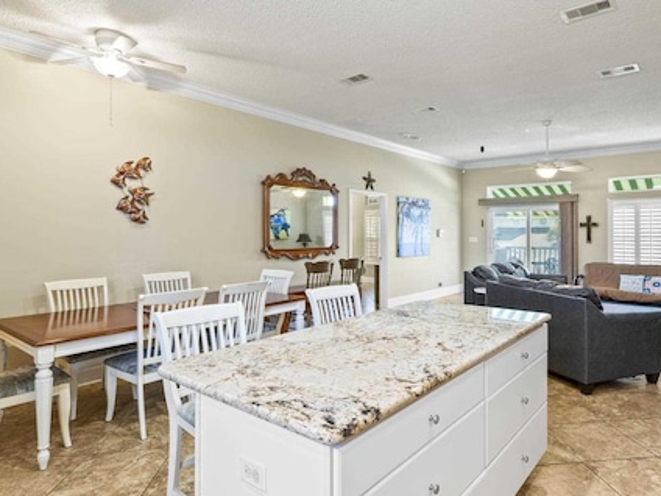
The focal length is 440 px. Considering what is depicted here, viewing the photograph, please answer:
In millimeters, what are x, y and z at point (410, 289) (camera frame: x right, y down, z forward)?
(1474, 725, 7899)

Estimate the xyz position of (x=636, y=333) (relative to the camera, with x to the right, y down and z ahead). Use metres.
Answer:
(2.62, 0.72, 3.57)

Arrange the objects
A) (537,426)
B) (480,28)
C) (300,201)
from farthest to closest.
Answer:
1. (300,201)
2. (480,28)
3. (537,426)

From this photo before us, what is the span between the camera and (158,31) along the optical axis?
3407mm

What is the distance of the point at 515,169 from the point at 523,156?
521 mm

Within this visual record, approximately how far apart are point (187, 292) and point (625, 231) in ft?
23.6

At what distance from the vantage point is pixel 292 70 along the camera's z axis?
4085mm

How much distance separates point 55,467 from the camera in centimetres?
284

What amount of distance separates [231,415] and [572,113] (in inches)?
211

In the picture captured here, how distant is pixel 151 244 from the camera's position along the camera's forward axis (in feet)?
14.9

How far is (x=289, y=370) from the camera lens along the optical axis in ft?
5.26

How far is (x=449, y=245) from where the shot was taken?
8.92 metres

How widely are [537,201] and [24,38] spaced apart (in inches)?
308

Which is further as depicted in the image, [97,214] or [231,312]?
[97,214]

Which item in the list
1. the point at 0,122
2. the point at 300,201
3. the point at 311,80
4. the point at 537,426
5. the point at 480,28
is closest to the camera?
the point at 537,426

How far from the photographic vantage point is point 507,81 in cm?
409

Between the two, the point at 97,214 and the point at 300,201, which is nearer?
the point at 97,214

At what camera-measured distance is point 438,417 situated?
1499mm

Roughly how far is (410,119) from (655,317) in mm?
3530

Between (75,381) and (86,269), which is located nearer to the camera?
(75,381)

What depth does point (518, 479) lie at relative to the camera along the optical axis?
2.11 meters

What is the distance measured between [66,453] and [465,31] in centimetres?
384

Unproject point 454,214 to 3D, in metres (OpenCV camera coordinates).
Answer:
(2.63, -0.72, 9.03)
